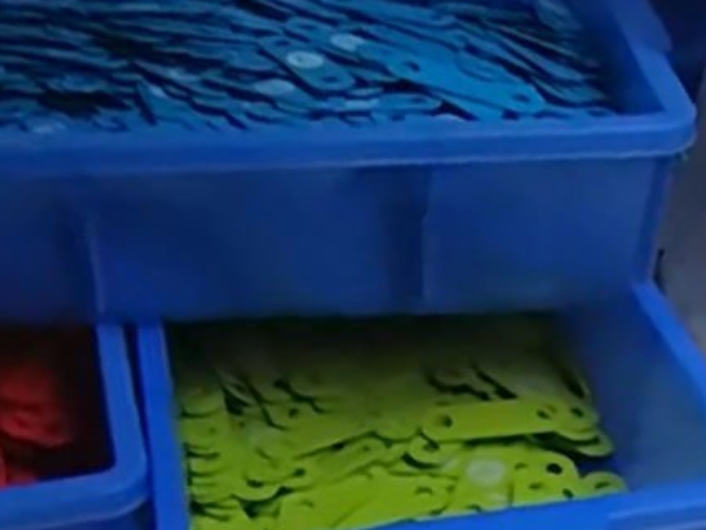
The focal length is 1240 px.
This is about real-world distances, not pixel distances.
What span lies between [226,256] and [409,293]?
0.084 metres

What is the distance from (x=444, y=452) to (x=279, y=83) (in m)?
0.196

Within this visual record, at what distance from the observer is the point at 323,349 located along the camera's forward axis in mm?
650

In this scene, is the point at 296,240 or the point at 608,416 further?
the point at 608,416

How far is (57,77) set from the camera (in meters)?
0.634

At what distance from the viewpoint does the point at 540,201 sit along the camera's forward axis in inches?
20.98

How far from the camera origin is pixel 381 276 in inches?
21.80

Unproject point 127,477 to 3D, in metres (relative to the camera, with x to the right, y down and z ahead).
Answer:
(-0.088, 0.083, 0.477)

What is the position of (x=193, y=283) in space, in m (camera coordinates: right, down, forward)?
(-0.071, 0.008, 0.550)

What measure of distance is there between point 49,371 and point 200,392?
0.271ft

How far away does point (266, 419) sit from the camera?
0.624 meters

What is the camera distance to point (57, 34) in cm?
64.3

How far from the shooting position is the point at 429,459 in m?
0.609

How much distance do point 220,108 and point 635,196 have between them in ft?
0.630

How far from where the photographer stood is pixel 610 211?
0.541m

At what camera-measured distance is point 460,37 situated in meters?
0.642

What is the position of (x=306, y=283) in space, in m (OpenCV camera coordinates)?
(-0.021, 0.008, 0.555)

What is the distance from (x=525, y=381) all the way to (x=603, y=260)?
102 mm

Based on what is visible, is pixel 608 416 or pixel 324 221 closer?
pixel 324 221

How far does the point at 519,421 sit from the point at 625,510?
0.545 feet
